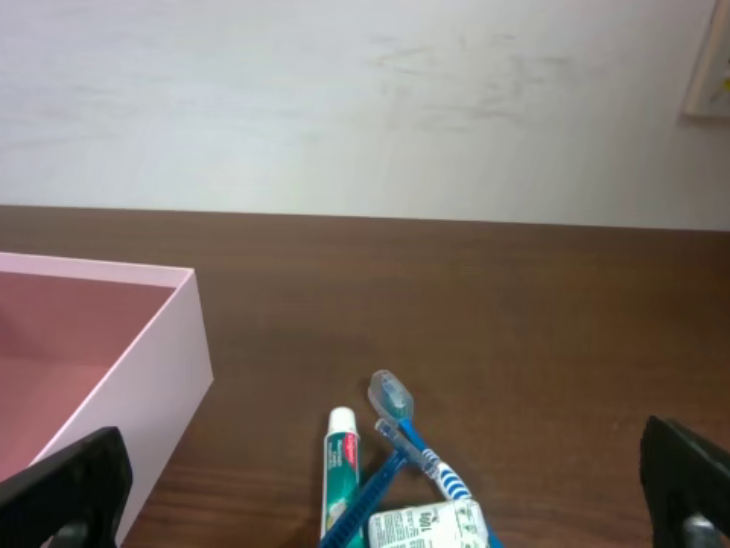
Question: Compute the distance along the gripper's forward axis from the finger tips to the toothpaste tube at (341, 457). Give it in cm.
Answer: 13.5 centimetres

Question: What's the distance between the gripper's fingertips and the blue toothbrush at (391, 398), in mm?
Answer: 230 millimetres

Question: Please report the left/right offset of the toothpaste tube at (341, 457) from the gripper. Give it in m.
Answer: 0.014 metres left

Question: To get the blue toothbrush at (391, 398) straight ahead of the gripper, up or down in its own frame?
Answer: down

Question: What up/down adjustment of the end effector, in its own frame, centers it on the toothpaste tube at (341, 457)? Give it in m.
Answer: 0.136 metres down

